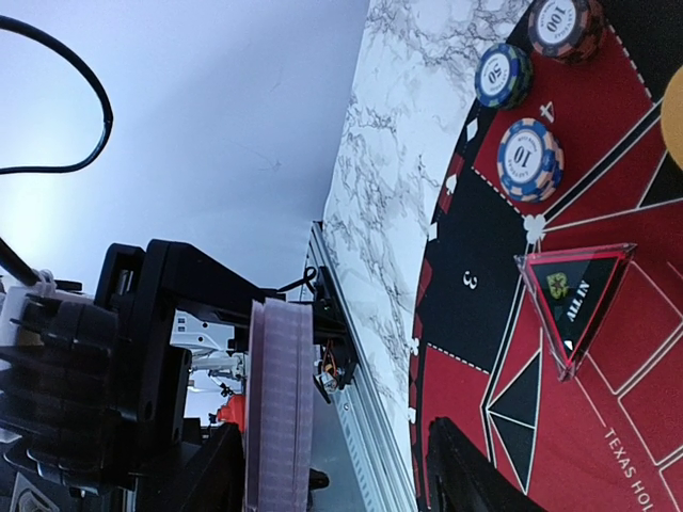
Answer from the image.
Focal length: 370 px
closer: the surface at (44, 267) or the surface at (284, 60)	the surface at (284, 60)
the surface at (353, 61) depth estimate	50.3 centimeters
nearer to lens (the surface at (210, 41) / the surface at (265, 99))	the surface at (210, 41)
